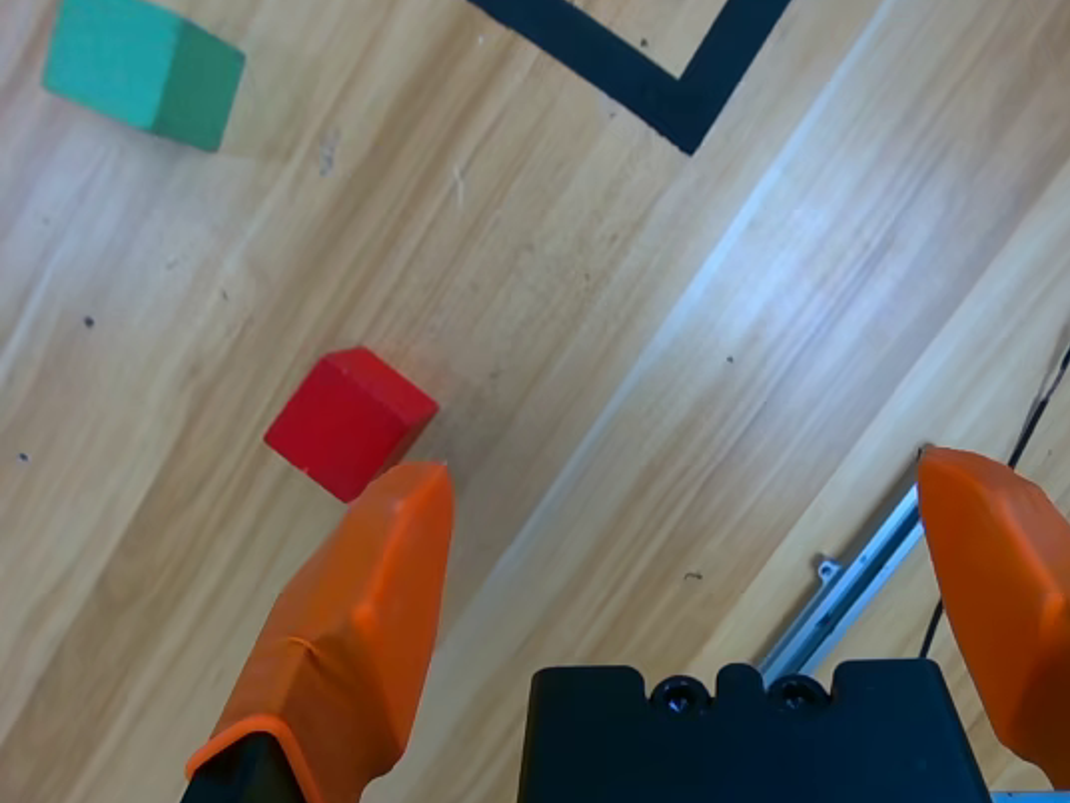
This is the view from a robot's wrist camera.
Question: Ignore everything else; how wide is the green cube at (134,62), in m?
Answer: 0.04

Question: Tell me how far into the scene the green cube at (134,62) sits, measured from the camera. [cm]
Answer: 26

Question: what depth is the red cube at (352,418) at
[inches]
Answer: 11

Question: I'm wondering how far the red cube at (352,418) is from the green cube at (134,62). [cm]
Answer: 14

